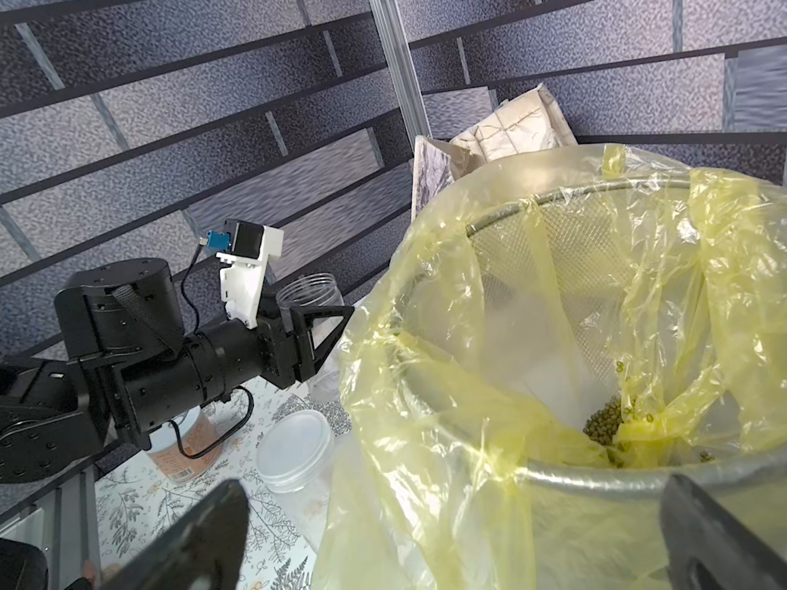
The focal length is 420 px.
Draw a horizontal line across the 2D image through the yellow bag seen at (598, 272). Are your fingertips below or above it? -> Below
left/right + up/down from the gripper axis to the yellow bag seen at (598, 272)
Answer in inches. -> 4.6 inches right, 2.7 inches down
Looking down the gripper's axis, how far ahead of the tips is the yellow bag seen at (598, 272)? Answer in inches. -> Roughly 9.2 inches
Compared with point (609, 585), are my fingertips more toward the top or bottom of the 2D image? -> Top
